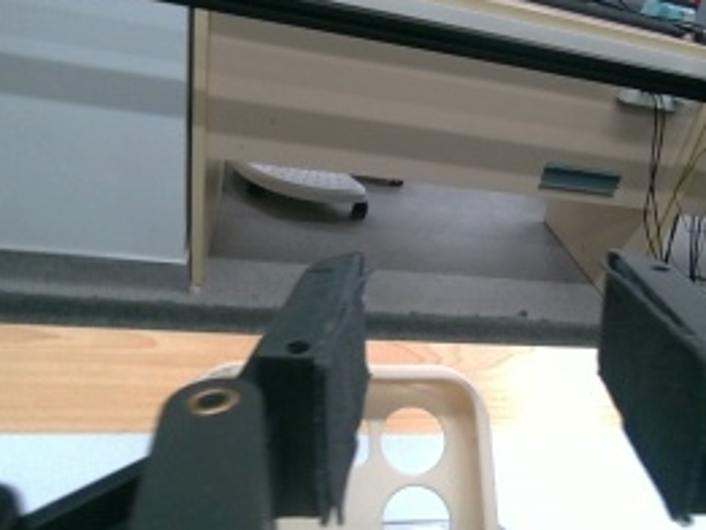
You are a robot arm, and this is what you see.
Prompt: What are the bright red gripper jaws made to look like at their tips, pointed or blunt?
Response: The jaws are black, not red, and blunt

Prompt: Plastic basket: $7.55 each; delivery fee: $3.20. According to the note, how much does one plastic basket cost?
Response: $7.55

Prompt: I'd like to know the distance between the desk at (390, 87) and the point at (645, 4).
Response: 0.98 m

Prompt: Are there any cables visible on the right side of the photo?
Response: Yes, several thin cables hang down on the right side.

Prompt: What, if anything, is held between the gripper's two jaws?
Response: Nothing

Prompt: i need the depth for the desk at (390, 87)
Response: 1.25 m

